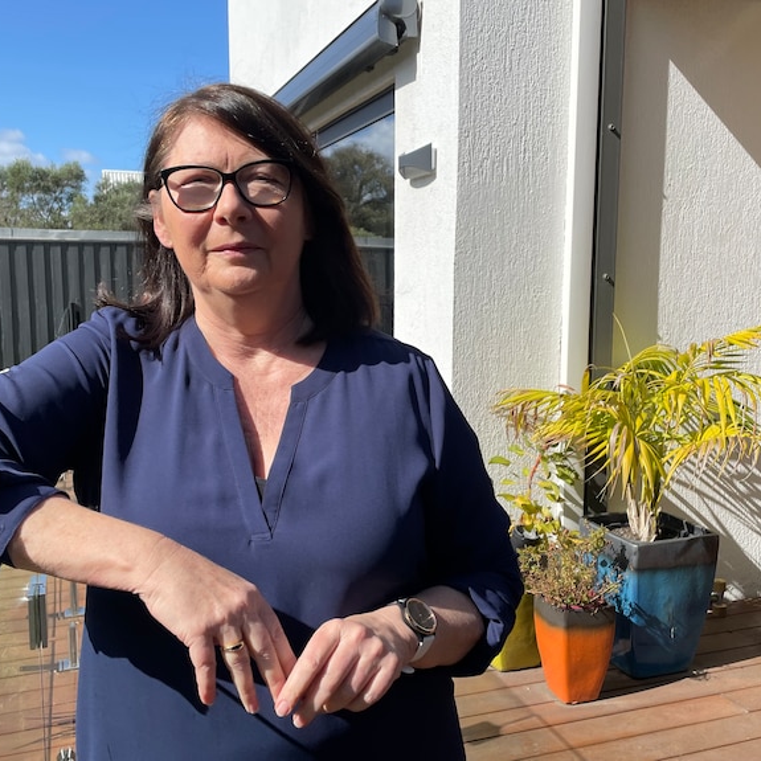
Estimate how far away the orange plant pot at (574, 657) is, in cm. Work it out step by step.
Edge pixels: (573, 609), (573, 704)
True span ≈ 33.1 cm
Span in pixels = 704 - 609 = 95 px
Focal length ≈ 790 px
Distance from the camera = focal length · true span / span in pixels = 790 · 33.1 / 95 = 275.3 cm
